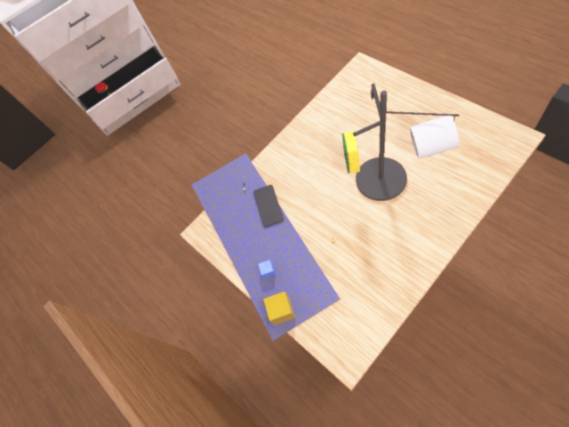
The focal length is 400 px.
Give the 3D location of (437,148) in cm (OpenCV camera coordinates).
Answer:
(35.7, -15.2, 93.1)

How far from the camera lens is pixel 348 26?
264.1cm

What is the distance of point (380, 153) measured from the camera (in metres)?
1.128

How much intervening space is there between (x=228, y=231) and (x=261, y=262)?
0.181 m

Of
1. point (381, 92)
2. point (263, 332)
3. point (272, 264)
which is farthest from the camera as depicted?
point (263, 332)

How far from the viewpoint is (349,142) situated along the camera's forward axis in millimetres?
1052

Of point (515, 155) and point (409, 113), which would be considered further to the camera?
point (515, 155)

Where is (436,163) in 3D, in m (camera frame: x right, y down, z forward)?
(0.473, -0.157, 1.250)

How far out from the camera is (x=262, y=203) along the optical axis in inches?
50.98

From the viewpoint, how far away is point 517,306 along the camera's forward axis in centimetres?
168.7

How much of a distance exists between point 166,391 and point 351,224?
0.735 meters

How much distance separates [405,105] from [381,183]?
32.8 cm

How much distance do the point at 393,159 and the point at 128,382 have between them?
0.985 meters

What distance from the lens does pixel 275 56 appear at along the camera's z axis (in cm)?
264.9

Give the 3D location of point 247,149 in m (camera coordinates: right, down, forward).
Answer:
(-0.216, -0.372, 2.343)

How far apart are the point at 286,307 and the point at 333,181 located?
0.443m

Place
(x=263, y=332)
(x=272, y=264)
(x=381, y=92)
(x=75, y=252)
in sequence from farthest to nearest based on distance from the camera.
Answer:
(x=75, y=252) → (x=263, y=332) → (x=272, y=264) → (x=381, y=92)

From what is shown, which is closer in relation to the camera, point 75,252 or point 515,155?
point 515,155

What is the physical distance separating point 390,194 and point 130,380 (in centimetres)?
89.0

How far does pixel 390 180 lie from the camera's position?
1.239 metres

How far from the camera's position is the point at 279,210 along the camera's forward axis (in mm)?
1271

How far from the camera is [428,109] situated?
1.345m

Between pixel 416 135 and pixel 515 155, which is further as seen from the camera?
pixel 515 155
